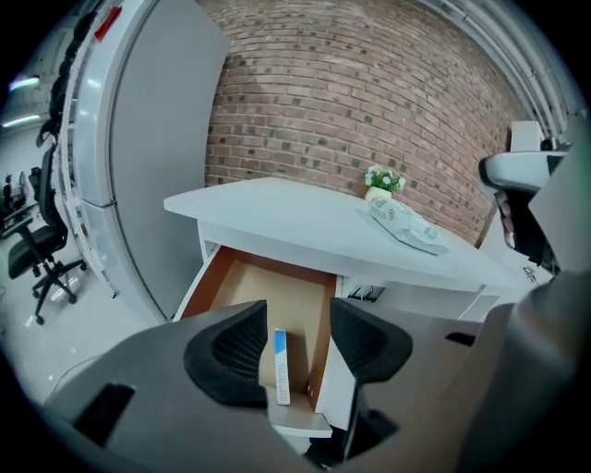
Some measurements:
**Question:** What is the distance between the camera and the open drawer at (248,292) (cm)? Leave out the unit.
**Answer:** 34.1

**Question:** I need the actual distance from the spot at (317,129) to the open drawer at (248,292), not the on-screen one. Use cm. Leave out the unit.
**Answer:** 73.3

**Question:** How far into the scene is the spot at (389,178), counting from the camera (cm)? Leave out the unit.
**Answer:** 52.4

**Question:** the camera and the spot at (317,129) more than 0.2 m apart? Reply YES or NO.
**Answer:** YES

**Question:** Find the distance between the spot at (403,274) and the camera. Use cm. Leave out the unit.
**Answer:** 21.1

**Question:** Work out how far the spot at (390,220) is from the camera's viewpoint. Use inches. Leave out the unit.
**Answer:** 8.8

